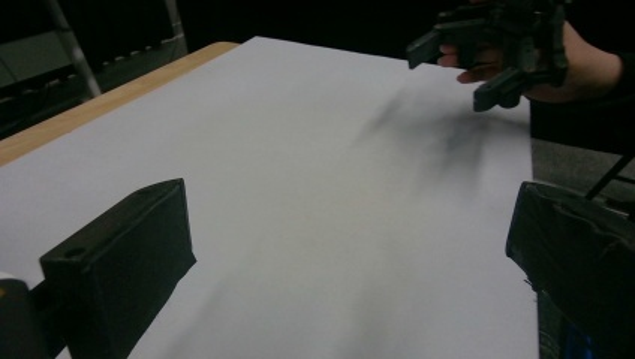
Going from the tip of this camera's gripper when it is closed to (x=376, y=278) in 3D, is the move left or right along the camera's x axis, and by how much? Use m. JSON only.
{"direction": "right", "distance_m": 0.034}

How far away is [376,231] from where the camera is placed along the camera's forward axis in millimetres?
276

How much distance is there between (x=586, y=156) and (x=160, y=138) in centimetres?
152.4

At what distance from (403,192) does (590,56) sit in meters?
0.245

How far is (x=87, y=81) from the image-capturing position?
142.8 centimetres

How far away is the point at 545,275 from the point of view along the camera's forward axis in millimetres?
76

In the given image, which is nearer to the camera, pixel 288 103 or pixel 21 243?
pixel 21 243

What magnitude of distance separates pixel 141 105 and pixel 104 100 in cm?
8.7

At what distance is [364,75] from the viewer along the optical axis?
51.5 centimetres

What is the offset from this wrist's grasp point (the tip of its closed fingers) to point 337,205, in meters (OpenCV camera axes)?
(0.009, 0.016, 0.186)

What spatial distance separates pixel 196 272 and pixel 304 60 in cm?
42.5

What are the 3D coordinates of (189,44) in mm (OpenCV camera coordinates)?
(-541, -574, 1366)

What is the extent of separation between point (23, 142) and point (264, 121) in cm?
29.2

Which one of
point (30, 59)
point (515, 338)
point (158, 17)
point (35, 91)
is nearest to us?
point (515, 338)

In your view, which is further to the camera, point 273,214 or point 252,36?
point 252,36

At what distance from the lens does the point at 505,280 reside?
24.1 centimetres

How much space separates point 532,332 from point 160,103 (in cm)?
47.0

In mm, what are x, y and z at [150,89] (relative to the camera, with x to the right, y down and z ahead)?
(-260, -141, 503)

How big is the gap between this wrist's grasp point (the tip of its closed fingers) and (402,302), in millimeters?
148

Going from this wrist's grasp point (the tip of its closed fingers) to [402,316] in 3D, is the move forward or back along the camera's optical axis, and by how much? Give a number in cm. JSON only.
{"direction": "forward", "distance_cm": 10.7}

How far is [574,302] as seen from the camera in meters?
0.069

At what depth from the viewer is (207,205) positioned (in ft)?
0.978

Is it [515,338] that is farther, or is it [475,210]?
[475,210]

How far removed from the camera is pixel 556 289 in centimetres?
7.3

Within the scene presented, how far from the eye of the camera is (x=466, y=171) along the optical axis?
336 mm

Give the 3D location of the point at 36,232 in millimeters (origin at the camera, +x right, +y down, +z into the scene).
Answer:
(-237, 45, 272)

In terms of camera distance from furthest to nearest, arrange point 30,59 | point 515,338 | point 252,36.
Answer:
point 30,59 > point 252,36 > point 515,338
